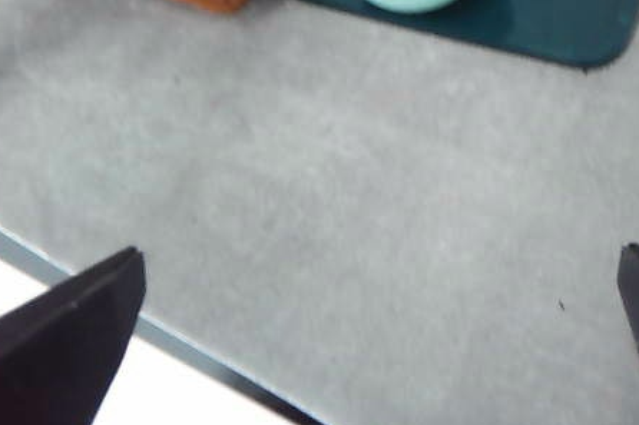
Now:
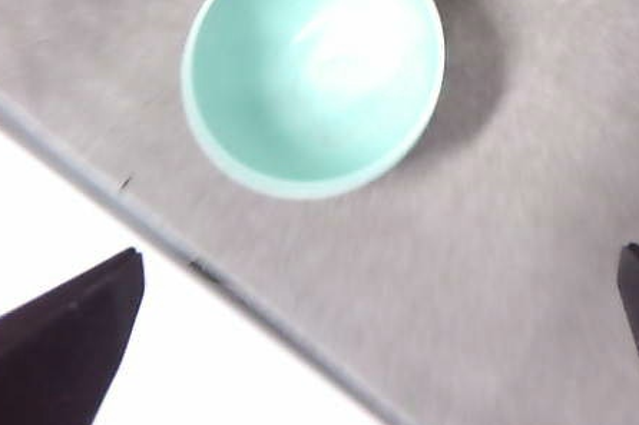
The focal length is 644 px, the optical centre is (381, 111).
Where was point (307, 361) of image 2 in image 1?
[282, 405]
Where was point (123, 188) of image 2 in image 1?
hidden
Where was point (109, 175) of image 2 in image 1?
hidden
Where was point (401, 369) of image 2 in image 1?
[362, 394]
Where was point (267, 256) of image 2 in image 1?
[243, 322]
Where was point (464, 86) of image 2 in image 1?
[390, 162]
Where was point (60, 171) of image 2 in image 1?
hidden
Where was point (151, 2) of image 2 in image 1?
[146, 144]
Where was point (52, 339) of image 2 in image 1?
on the gripper
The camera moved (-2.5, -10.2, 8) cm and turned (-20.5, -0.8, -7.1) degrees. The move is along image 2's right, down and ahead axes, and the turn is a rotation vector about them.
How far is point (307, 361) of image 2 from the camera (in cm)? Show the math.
In image 1: (282, 405)
Lens distortion: small
Corrected for the turn = (282, 405) rotated by (20.5, 0.8, 7.1) degrees = (280, 144)
Disparity in y = 144 - 361 = -217 px
Pixels from centre = 144 - 111 = 33 px
Depth = (focal length * move down - pixels from centre * move ahead) / disparity = (644 * (-10.2) - 33 * 8) / (-217) = (-6568.8 - 264) / (-217) = -6832.8 / (-217) = 31.5 cm
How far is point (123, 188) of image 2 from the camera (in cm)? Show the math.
In image 1: hidden, so can't triangulate
Depth by eye: about 35.2 cm
